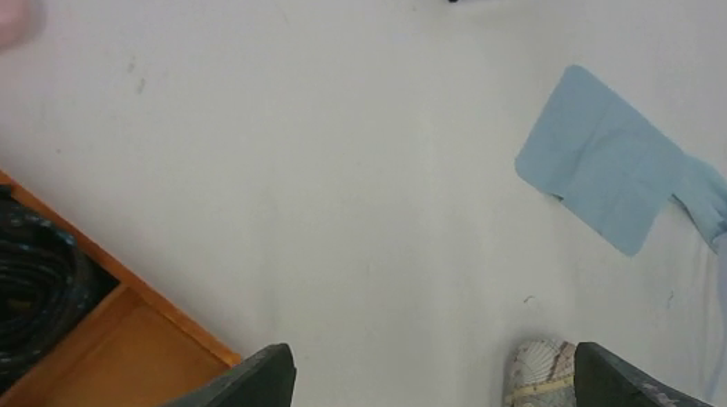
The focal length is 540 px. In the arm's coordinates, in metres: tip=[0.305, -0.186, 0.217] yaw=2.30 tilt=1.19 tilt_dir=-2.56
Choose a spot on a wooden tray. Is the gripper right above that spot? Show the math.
Wooden tray: at (134, 355)
Spot straight below the gripper: (321, 405)
Error right in the image ≈ -0.107 m
Error up in the image ≈ 0.024 m
Image right, in the arm's axes = (cos(yaw), sin(yaw)) = (cos(2.30), sin(2.30)) = (-0.666, 0.746)
Image up, in the arm's axes = (-sin(yaw), cos(yaw)) = (-0.746, -0.666)
Move = error right · image right + error up · image up = -0.107 · (-0.666, 0.746) + 0.024 · (-0.746, -0.666) = (0.053, -0.096) m
Goal = tip + move = (0.305, -0.186) + (0.053, -0.096) = (0.358, -0.282) m
Length of the move = √(0.053² + (-0.096)²) = 0.110 m
Lined up (within 0.02 m)? 0.110 ≥ 0.02, so no
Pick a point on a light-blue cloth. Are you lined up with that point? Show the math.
Light-blue cloth: at (592, 152)
Spot straight below the gripper: (321, 405)
Error right in the image ≈ 0.214 m
Error up in the image ≈ 0.212 m
Image right, in the arm's axes = (cos(yaw), sin(yaw)) = (cos(2.30), sin(2.30)) = (-0.666, 0.746)
Image up, in the arm's axes = (-sin(yaw), cos(yaw)) = (-0.746, -0.666)
Move = error right · image right + error up · image up = 0.214 · (-0.666, 0.746) + 0.212 · (-0.746, -0.666) = (-0.301, 0.018) m
Goal = tip + move = (0.305, -0.186) + (-0.301, 0.018) = (0.004, -0.168) m
Length of the move = √((-0.301)² + 0.018²) = 0.302 m
Lined up (within 0.02 m)? 0.302 ≥ 0.02, so no
